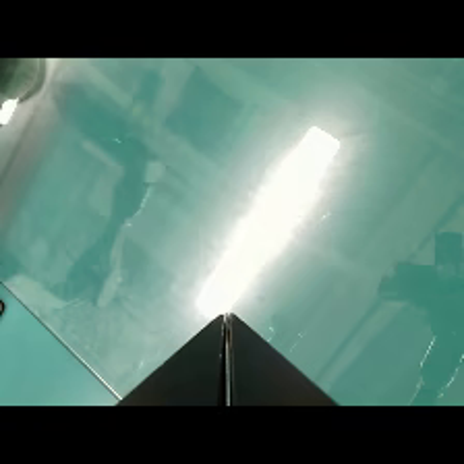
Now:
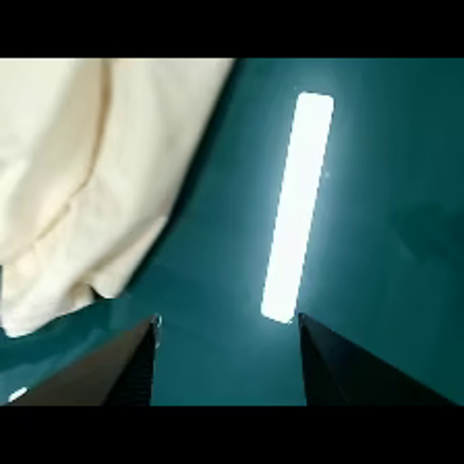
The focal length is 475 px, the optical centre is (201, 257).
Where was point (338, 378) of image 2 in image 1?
on the gripper
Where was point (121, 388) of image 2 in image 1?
on the gripper
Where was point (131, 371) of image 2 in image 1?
on the gripper
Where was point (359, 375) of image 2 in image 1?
on the gripper
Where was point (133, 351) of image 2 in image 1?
on the gripper
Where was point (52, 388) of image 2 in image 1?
on the gripper
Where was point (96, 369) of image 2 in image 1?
on the gripper
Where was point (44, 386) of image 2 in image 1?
on the gripper
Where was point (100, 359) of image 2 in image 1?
on the gripper
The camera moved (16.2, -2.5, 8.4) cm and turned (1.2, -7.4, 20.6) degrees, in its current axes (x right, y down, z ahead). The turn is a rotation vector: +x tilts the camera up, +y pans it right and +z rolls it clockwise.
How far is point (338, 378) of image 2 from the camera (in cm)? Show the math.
In image 1: it moves with the camera, so can't triangulate
Estimated depth ≈ 13.1 cm
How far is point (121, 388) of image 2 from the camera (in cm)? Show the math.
In image 1: it moves with the camera, so can't triangulate
Estimated depth ≈ 12.5 cm
